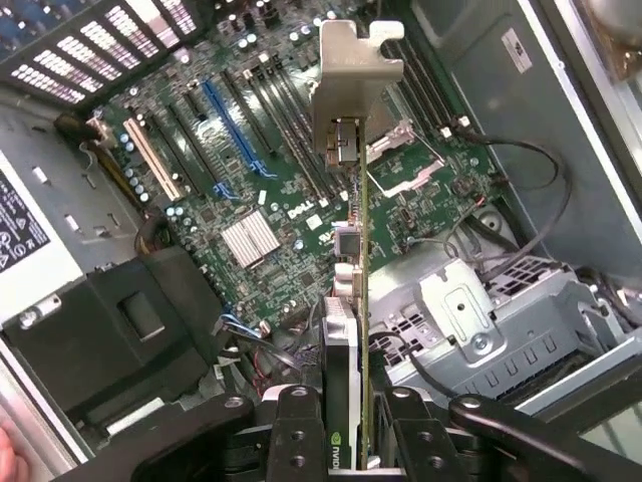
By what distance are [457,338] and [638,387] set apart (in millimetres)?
121

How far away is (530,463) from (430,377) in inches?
9.17

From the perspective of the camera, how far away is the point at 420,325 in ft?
1.246

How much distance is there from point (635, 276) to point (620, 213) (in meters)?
0.061

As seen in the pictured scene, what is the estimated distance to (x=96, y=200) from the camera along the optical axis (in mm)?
324

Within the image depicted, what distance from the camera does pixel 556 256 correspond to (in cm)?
38.9

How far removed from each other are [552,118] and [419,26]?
17.0 cm

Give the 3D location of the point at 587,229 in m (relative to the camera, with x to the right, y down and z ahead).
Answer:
(0.219, -0.014, 0.321)

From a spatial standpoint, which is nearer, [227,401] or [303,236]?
[227,401]

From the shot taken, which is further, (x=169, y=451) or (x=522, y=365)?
(x=522, y=365)

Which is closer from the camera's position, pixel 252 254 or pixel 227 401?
pixel 227 401

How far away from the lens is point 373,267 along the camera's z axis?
40.3cm

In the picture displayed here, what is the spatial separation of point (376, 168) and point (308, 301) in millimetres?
150

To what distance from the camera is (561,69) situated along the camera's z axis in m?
0.244

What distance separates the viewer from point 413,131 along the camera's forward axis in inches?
15.27

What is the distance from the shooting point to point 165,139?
37.6 cm

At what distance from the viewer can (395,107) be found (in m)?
0.386

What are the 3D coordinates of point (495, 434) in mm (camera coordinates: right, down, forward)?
(41, 44, 91)

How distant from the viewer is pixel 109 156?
1.235 ft

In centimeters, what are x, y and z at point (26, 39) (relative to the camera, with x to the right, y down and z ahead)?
(-20.2, -14.2, 27.0)

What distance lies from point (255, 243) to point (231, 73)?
166 mm

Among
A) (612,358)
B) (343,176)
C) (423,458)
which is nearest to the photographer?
(423,458)

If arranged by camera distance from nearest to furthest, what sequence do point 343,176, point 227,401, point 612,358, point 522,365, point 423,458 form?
point 423,458 → point 227,401 → point 612,358 → point 522,365 → point 343,176
